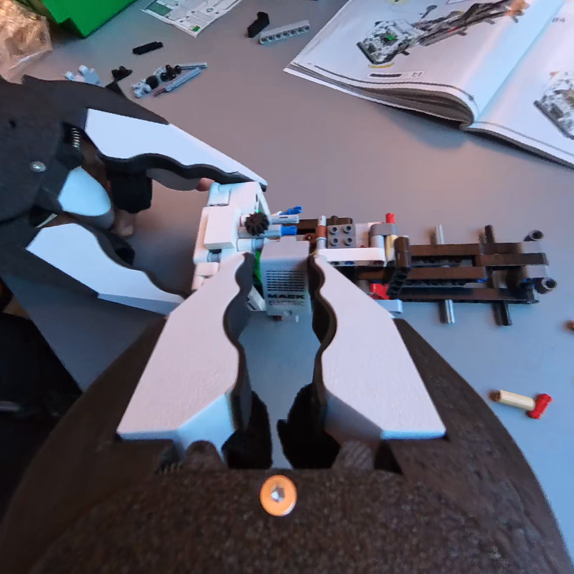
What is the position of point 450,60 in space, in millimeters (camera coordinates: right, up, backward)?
(133, 184, -246)

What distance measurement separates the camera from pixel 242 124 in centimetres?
29.0

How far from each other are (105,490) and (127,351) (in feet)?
0.12

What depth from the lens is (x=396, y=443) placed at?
0.06m

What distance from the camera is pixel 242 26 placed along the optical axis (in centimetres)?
35.0

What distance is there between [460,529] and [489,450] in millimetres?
20

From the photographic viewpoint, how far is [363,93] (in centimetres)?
27.9

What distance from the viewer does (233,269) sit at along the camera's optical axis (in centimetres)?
11.9

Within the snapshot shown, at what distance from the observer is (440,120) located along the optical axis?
256 millimetres

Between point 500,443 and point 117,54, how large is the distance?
509mm

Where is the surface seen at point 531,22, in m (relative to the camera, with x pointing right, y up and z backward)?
(0.201, 0.218, -0.250)

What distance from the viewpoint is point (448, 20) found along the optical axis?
10.88 inches

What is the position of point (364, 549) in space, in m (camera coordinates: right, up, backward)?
(0.011, -0.038, -0.043)

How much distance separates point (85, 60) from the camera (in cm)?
37.4

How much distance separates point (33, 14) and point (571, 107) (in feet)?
1.96

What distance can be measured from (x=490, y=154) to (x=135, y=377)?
28.4cm

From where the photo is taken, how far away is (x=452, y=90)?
0.760 ft
